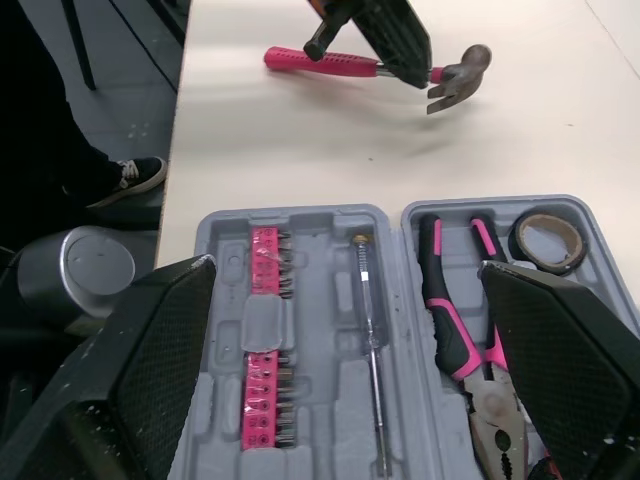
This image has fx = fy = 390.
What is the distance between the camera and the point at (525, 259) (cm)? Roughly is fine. 23 centimetres
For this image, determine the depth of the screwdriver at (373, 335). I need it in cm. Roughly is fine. 21 centimetres
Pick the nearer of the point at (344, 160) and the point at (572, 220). The point at (572, 220)
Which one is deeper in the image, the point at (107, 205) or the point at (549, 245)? The point at (107, 205)
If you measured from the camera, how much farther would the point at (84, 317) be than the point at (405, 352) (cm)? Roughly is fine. 10 centimetres
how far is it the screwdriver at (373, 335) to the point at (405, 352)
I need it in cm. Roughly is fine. 2 centimetres
